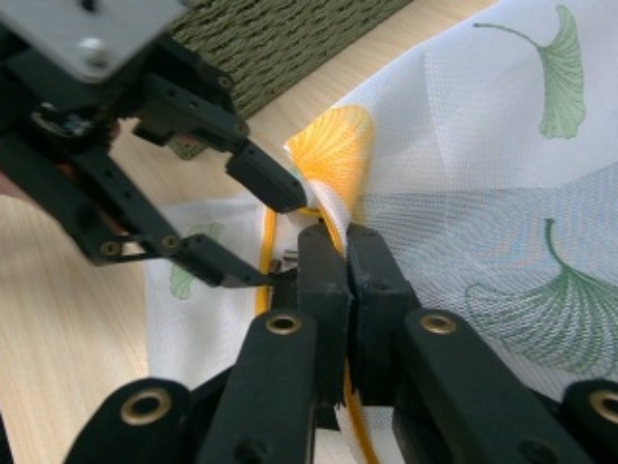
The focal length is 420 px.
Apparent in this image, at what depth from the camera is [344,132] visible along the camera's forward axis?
0.515 feet

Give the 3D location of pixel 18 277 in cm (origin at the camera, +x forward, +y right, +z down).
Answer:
(28.3, -20.1, 3.1)

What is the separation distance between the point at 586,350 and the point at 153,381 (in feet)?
0.625

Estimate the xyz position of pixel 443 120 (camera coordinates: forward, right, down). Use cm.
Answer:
(19.8, 6.3, -5.2)

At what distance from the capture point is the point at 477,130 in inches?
8.13

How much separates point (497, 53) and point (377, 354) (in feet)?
0.576

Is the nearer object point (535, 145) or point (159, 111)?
point (159, 111)

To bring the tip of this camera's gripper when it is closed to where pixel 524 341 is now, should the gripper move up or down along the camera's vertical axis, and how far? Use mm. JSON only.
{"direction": "down", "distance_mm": 40}

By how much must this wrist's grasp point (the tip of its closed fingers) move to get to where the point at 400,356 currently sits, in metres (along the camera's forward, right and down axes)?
(-0.038, 0.010, 0.014)

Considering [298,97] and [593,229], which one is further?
[298,97]

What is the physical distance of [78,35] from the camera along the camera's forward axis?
0.345ft

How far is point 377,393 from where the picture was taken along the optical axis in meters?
0.082

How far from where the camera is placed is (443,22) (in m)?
0.335

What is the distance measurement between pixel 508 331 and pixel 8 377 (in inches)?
10.99

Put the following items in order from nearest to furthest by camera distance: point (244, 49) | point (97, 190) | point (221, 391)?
point (221, 391) → point (97, 190) → point (244, 49)

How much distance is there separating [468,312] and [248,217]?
142mm

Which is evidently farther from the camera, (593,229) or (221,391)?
(593,229)

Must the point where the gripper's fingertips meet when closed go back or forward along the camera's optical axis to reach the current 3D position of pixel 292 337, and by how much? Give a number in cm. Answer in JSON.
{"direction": "back", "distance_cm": 4.3}

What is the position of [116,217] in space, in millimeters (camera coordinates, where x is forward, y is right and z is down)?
(157, -73, -6)

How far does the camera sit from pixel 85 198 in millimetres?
145

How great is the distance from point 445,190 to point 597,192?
0.081 m

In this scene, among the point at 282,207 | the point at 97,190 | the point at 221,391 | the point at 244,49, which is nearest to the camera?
the point at 221,391

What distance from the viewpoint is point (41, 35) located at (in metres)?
0.100

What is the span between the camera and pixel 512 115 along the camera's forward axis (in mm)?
212

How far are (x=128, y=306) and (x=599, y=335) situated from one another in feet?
0.819

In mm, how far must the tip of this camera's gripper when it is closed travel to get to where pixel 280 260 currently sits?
132

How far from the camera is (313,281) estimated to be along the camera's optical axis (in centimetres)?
8.4
